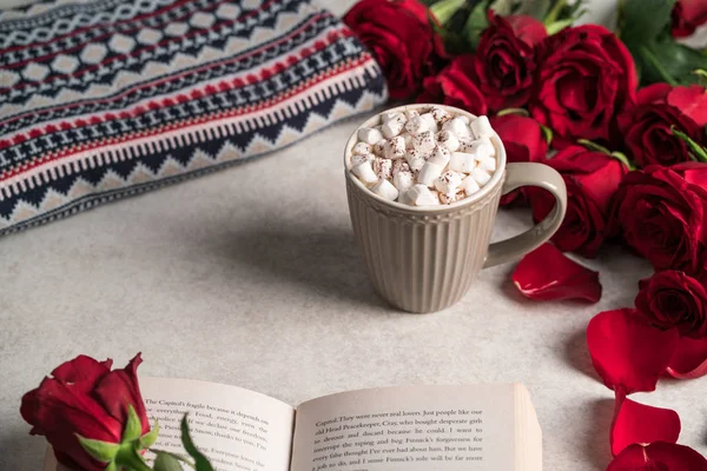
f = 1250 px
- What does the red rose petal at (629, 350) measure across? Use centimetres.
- 4.2 cm.
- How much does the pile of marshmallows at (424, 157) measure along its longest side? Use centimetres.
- 7.6 cm.
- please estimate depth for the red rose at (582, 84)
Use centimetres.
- 77.4 cm.
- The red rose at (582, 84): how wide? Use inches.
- 3.0 in.
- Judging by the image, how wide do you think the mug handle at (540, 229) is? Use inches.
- 1.5 in.
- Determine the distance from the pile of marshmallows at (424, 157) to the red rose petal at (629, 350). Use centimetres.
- 15.8 cm.
